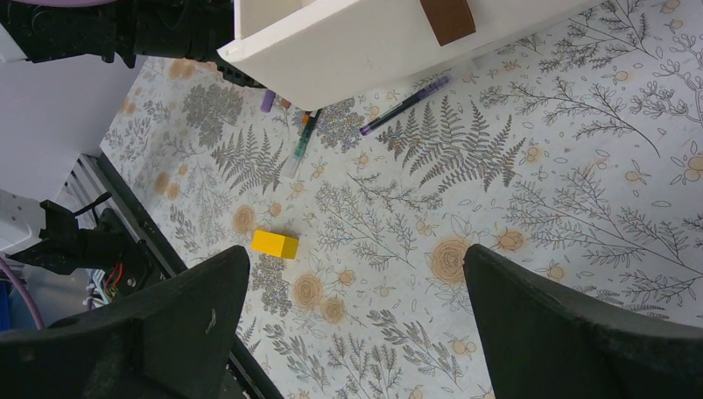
Seen from the camera, the purple pen near column 404, row 106 lies at a depth of forty-two centimetres.
The distance from the camera to the yellow block near column 275, row 244 comes out to forty-four centimetres.
Taking depth into account, the purple pen near column 404, row 106 and the yellow block near column 275, row 244 are twenty-one centimetres apart.
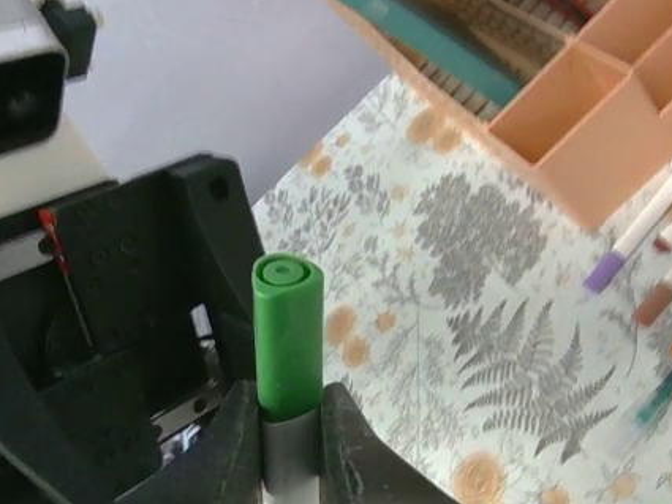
Seen from the camera, the spot at pixel column 177, row 78 lies at a depth of seventy-seven centimetres.
The distance from the camera to the green-capped marker near column 286, row 349 comes out to twelve centimetres.
Taking depth into account, the spot at pixel column 89, row 468 and the green-capped marker near column 286, row 349 are nine centimetres apart.
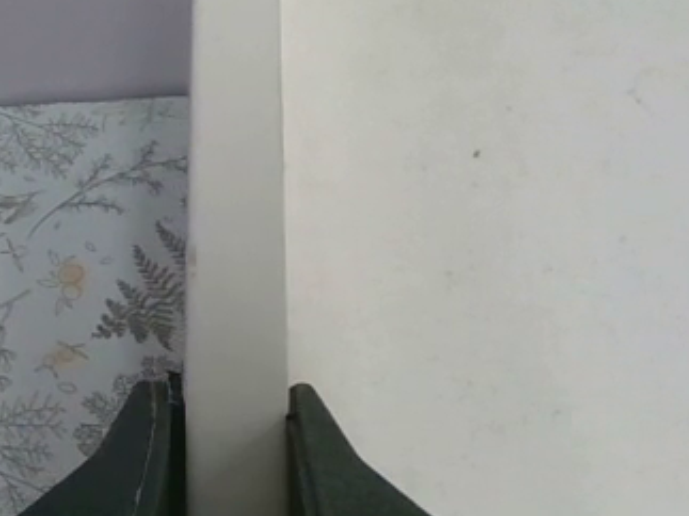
Seen from the camera, the white tray near column 668, row 224 lies at a depth of nineteen centimetres.
The distance from the camera to the spot at pixel column 570, row 103 comes out to twenty centimetres.
Taking depth into account, the white tray near column 668, row 224 and the spot at pixel column 570, row 103 are three centimetres apart.
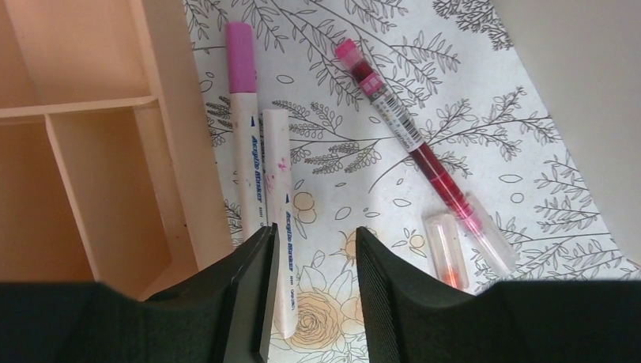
Seen from the camera, the white marker near column 278, row 199 lies at a depth of seventeen centimetres.
The distance from the camera to the peach organizer near column 78, row 152 comes out to twelve centimetres.
Taking depth into account, the pink-capped marker near column 244, row 112 and the spot at pixel column 375, row 293 are eleven centimetres apart.
